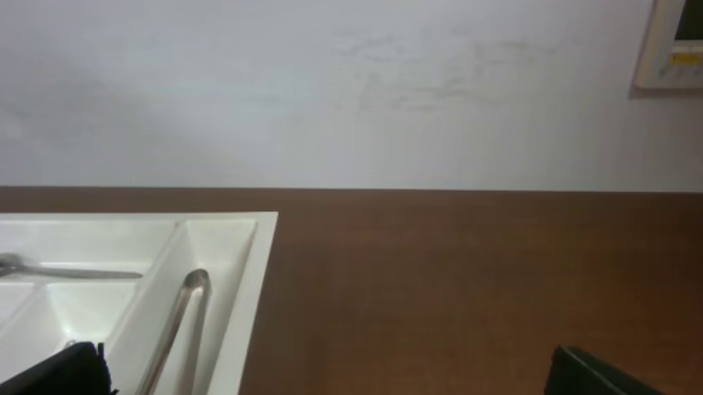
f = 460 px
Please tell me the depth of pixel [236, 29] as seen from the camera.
About 56.1 centimetres.
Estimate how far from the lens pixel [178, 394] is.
About 31.4 centimetres.
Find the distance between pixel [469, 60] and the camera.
About 56.9 centimetres.
